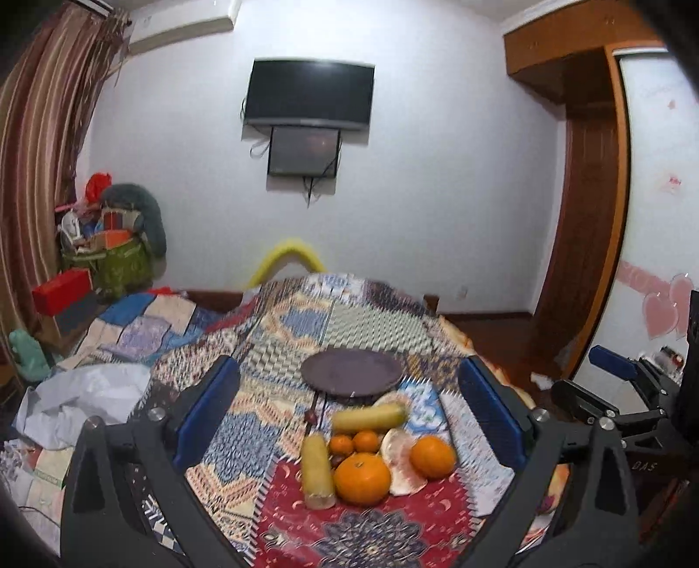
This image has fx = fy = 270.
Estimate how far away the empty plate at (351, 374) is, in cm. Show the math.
Actual span: about 18.5 cm
Edges: (300, 373), (402, 380)
Apparent span = sqrt((402 - 300)^2 + (380 - 373)^2) = 102 px
Depth = focal length * actual span / apparent span = 270 * 18.5 / 102 = 49.0 cm
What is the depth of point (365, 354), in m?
0.56
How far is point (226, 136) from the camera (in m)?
1.32
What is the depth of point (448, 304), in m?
1.96
